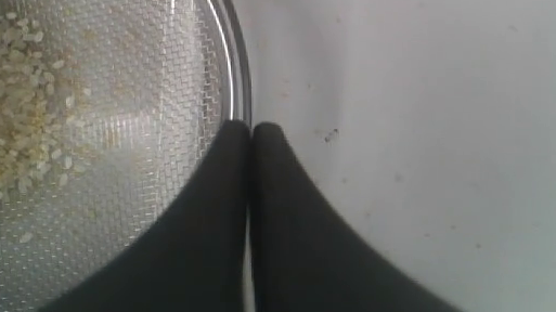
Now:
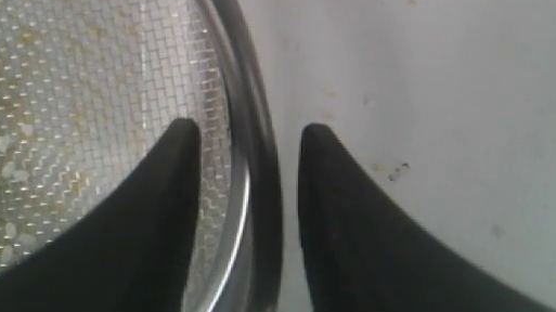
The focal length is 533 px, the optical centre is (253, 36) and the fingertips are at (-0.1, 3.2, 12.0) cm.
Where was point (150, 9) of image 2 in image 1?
[168, 20]
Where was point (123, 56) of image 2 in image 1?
[149, 51]
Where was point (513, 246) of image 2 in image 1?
[409, 188]
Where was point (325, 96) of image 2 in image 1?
[282, 82]
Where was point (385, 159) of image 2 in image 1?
[322, 126]
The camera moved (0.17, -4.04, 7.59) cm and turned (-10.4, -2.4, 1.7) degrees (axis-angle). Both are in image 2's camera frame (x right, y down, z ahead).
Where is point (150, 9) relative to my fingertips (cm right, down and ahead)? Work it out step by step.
Match in image 1: (168, 20)
Lens distortion: small
Corrected for the turn = (168, 20) rotated by (10.4, 2.4, -1.7) degrees = (187, -76)
Disparity in y = -76 - 9 = -85 px
Pixels from centre = -76 - 36 = -112 px
Depth = (focal length × move down - pixels from centre × move ahead) / disparity = (533 × (-4.04) - (-112) × 7.59) / (-85) = (-2153.32 - (-850.08)) / (-85) = -1303.24 / (-85) = 15.3 cm
Right of the camera = (x - centre x) × depth / focal length = (150 - 253) × 15.3 / 533 = -3.0 cm
Down from the camera = (y - centre y) × depth / focal length = (9 - 36) × 15.3 / 533 = -0.8 cm
Offset = (right, down, depth) - fingertips = (-3.0, -0.8, 15.3) - (-0.1, 3.2, 12.0) = (-2.9, -4.0, 3.3) cm
Would closing now pinch that exact spot? no
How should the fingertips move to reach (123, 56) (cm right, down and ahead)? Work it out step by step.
Match in image 1: (149, 51)
Lens distortion: small
Corrected for the turn = (149, 51) rotated by (10.4, 2.4, -1.7) degrees = (170, -43)
Disparity in y = -43 - 56 = -99 px
Pixels from centre = -43 - 36 = -79 px
Depth = (focal length × move down - pixels from centre × move ahead) / disparity = (533 × (-4.04) - (-79) × 7.59) / (-99) = (-2153.32 - (-599.61)) / (-99) = -1553.71 / (-99) = 15.7 cm
Right of the camera = (x - centre x) × depth / focal length = (123 - 253) × 15.7 / 533 = -3.8 cm
Down from the camera = (y - centre y) × depth / focal length = (56 - 36) × 15.7 / 533 = 0.6 cm
Offset = (right, down, depth) - fingertips = (-3.8, 0.6, 15.7) - (-0.1, 3.2, 12.0) = (-3.7, -2.6, 3.7) cm
Would closing now pinch that exact spot? no
